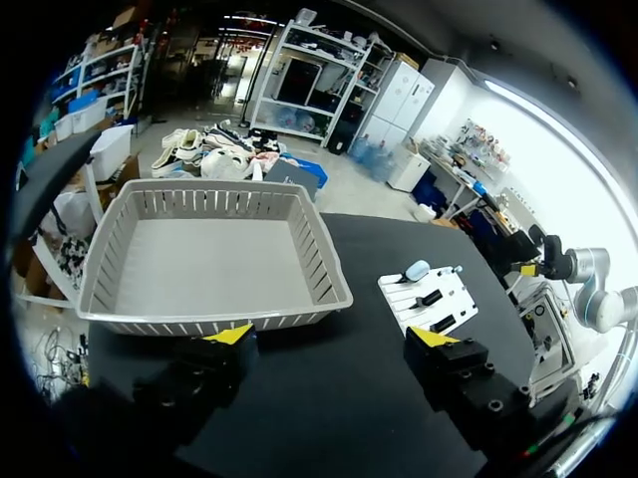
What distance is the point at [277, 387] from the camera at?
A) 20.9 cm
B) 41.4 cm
A
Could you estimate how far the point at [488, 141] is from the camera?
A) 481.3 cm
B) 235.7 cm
B
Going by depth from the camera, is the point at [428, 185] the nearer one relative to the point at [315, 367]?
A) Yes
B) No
B
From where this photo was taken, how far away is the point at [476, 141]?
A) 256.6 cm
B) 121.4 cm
A
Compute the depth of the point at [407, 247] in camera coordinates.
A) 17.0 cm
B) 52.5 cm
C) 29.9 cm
B
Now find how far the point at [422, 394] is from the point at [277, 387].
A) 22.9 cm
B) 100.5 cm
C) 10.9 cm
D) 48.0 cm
A
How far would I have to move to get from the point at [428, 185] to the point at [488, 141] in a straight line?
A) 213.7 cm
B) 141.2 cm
B
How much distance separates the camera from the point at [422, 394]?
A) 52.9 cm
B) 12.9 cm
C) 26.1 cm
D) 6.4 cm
C
